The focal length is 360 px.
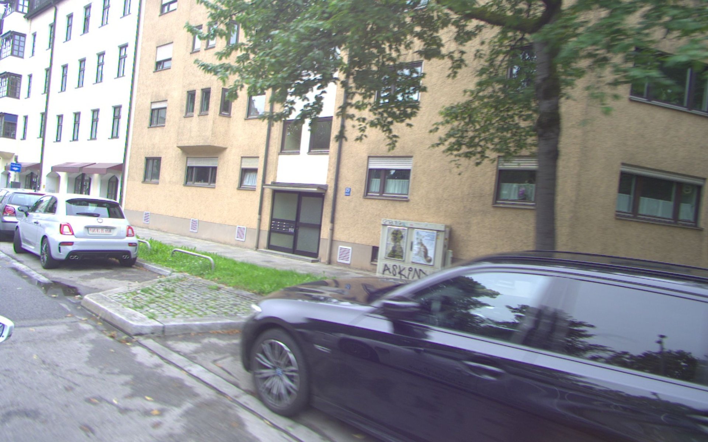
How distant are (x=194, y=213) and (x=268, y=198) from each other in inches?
184

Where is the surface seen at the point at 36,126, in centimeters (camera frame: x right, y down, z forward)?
(-2423, -767, 2763)

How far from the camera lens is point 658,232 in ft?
29.6

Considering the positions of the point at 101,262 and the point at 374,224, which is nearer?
the point at 101,262

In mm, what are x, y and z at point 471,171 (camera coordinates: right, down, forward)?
(3131, -1540, 9818)

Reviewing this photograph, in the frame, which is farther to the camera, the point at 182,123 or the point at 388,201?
the point at 182,123

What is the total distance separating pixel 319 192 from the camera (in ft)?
41.5

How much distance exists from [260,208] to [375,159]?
5.28m

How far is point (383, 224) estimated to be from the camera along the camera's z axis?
35.2 feet

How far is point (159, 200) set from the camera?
59.0 ft

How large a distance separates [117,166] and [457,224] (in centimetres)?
1877

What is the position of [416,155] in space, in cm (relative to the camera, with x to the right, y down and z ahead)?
(180, -215, 1072)

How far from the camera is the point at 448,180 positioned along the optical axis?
33.4ft

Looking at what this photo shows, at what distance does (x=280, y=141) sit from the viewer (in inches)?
545

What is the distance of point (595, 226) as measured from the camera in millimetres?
8640

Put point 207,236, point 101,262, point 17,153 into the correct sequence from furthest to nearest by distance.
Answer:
point 17,153
point 207,236
point 101,262

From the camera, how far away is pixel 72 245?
23.4ft

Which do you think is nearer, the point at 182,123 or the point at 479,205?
the point at 479,205

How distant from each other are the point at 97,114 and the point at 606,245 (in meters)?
27.3

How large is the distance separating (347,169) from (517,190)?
17.3ft

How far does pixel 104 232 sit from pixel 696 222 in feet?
46.5

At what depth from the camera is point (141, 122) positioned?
1918 centimetres

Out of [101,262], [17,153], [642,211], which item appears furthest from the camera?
[17,153]
